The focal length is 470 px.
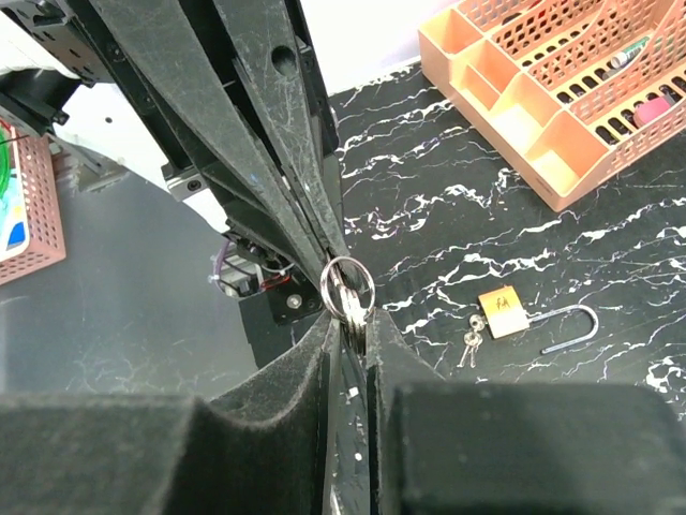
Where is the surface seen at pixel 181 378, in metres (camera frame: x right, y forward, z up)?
(-0.215, 0.638, -0.162)

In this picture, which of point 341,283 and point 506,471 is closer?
point 506,471

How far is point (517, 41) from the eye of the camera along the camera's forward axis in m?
0.69

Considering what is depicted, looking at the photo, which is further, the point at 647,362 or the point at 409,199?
the point at 409,199

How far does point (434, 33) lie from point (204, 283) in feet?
1.64

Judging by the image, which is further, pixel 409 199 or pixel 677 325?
pixel 409 199

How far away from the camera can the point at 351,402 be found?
574 millimetres

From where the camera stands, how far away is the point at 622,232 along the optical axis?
1.891ft

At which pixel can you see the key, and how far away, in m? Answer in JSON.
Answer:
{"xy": [347, 292], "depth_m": 0.150}

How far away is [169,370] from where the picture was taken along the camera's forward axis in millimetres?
645

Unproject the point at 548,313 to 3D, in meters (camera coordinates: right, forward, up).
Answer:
(0.256, 0.558, -0.070)

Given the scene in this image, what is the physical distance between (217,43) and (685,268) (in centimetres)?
61.3

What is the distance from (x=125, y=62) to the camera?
6.30 inches

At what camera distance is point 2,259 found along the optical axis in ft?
2.26

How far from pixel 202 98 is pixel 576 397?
0.14 meters

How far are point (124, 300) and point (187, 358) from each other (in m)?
0.14

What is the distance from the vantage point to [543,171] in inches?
24.71

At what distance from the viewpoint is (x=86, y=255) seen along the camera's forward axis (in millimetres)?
756
